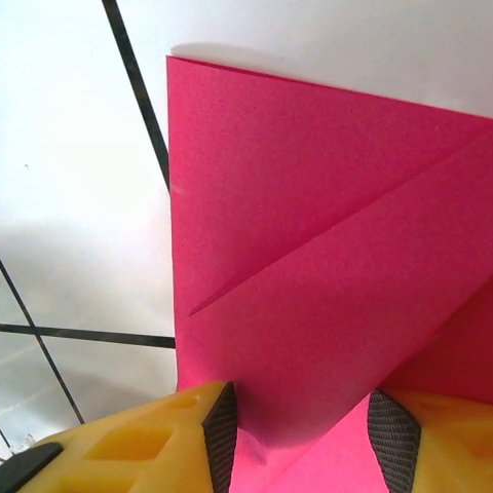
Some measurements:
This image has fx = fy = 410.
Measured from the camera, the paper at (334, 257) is 3 inches away.
